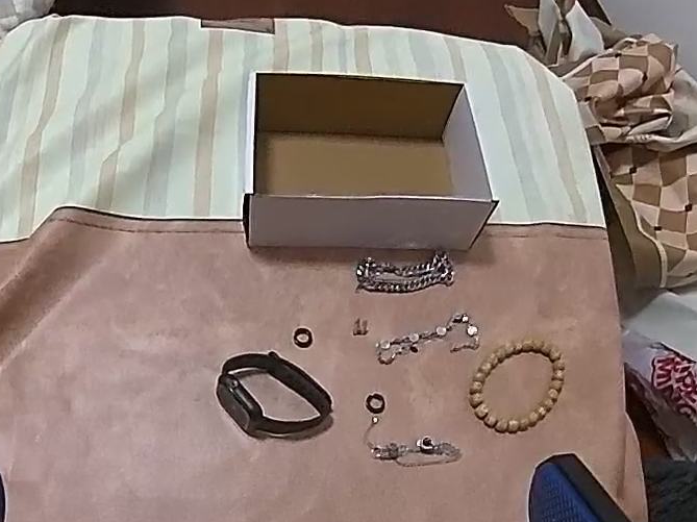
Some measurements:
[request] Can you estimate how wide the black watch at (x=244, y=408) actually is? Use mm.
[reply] about 76 millimeters
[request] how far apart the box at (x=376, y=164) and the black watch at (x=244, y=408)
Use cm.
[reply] about 23.9 centimeters
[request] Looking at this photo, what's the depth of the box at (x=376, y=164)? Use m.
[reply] about 0.531 meters
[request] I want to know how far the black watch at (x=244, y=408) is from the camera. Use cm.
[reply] about 42.3 centimeters
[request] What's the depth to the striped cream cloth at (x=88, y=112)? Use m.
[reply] about 0.542 meters
